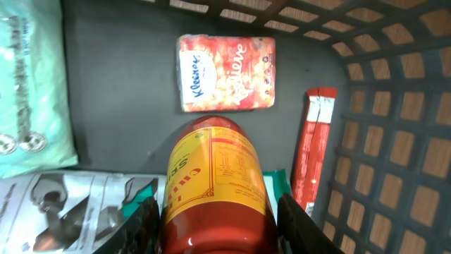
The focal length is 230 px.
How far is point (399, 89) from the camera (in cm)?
16.9
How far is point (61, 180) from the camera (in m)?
0.16
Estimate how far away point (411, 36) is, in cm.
14.4
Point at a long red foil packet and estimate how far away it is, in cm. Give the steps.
Location: (321, 95)
Edge pixels: (298, 147), (324, 152)
Span in the image = √((324 − 298)² + (152 − 147)²) = 26 px
Physical span ≈ 2.6 cm
Distance from the camera = focal length × physical span ÷ span in the image = 230 × 2.6 ÷ 26 = 23.0 cm
